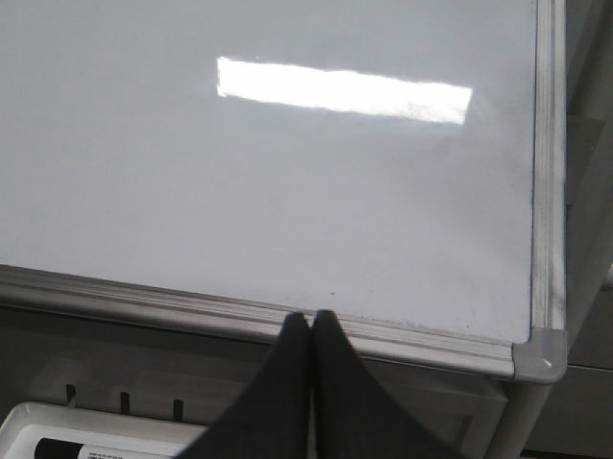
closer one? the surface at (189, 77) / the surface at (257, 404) the surface at (257, 404)
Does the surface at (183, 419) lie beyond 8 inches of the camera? yes
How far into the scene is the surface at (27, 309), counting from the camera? approximately 10.8 inches
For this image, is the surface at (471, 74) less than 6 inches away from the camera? no
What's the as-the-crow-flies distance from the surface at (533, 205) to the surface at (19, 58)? approximately 13.0 inches
